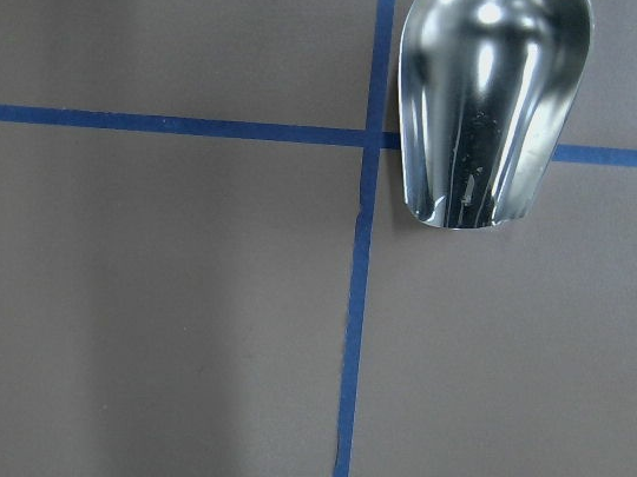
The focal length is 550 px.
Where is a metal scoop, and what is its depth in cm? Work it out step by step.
Pixel: (497, 38)
Endpoints: (400, 98), (573, 98)
Span in the image = 573 - 400 = 173 px
Physical span ~ 9.1 cm
Depth = focal length * physical span / span in the image = 550 * 9.1 / 173 = 28.9 cm
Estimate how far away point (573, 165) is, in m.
0.32
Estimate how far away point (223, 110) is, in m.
0.33
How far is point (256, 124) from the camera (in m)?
0.33
